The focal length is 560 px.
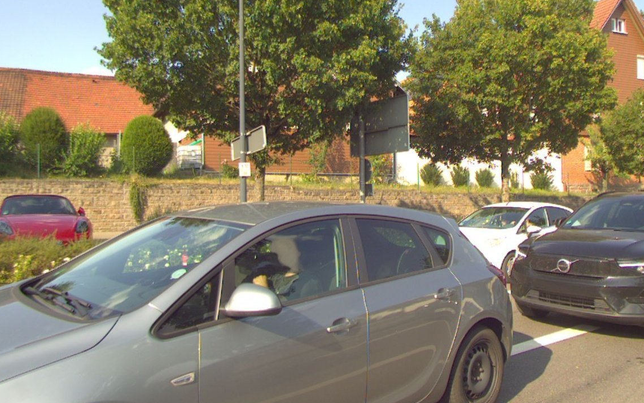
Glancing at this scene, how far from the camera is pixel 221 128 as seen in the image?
1568 centimetres

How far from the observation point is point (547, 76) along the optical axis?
686 inches

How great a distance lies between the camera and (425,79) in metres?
18.2

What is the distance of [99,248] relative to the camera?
353 centimetres

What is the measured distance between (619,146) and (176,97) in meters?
20.3

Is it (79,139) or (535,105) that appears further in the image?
(79,139)

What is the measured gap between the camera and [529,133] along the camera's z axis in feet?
58.2

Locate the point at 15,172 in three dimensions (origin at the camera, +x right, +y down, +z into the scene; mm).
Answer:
(-11462, -1048, 20860)

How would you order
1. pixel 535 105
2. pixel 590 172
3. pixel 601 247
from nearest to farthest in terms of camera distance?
pixel 601 247
pixel 535 105
pixel 590 172

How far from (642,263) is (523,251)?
1.34 metres

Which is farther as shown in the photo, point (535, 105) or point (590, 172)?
point (590, 172)

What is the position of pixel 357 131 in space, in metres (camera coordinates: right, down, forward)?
(0.99, -1.90, 15.70)

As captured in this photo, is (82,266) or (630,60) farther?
(630,60)

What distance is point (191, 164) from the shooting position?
25.8 metres

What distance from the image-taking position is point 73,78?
4196cm

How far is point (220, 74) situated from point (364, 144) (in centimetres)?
448

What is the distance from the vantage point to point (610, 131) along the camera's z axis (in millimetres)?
24962

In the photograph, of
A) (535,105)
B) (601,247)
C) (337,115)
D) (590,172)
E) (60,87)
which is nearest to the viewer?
(601,247)

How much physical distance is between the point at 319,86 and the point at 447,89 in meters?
9.58

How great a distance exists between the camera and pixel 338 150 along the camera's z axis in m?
28.6

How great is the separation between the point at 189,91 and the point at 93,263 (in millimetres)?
11031

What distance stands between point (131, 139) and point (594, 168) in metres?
27.9

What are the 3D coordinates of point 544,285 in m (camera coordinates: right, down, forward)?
(2.55, 0.92, 6.44)
